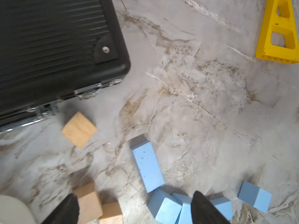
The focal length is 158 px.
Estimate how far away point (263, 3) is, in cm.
30.5
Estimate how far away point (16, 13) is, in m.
0.139
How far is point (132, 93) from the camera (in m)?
0.230
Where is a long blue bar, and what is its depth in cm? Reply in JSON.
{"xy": [148, 166], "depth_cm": 21.7}
